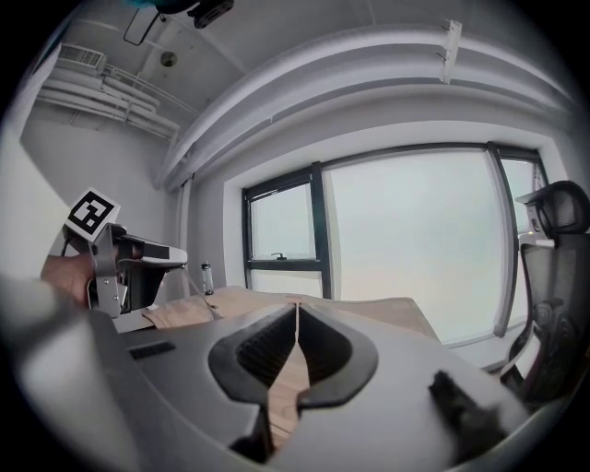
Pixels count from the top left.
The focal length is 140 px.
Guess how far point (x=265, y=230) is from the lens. 149.6 cm
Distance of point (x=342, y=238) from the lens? 113.8 cm
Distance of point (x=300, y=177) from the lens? 125.8 cm
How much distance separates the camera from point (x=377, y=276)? 99.1 cm
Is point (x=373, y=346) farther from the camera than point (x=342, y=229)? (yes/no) No
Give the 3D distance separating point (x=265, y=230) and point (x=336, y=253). 77.9 cm
